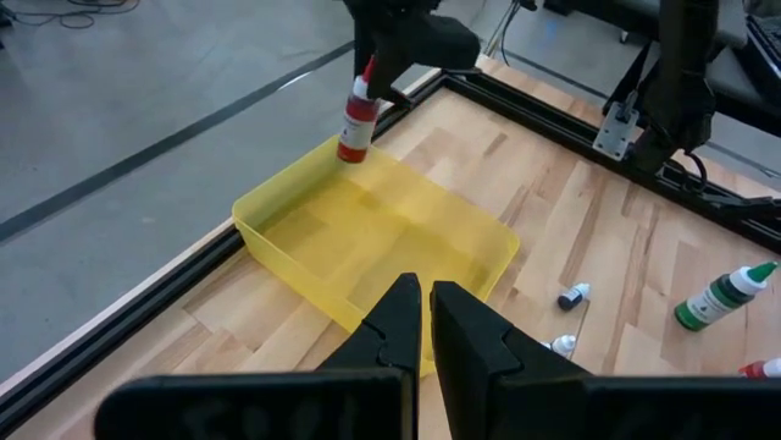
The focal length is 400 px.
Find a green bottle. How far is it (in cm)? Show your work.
Pixel: (736, 286)
Opposite edges: (719, 277), (736, 308)
Apparent size = sqrt((736 - 719)**2 + (308 - 277)**2) = 35 px
True size ~ 3.6 cm
Depth = focal length * true size / apparent size = 400 * 3.6 / 35 = 41.1 cm
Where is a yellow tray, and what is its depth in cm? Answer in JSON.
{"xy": [345, 225], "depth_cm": 48.3}
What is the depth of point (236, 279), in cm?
41.3
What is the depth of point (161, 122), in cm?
179.2
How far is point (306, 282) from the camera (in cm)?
38.6
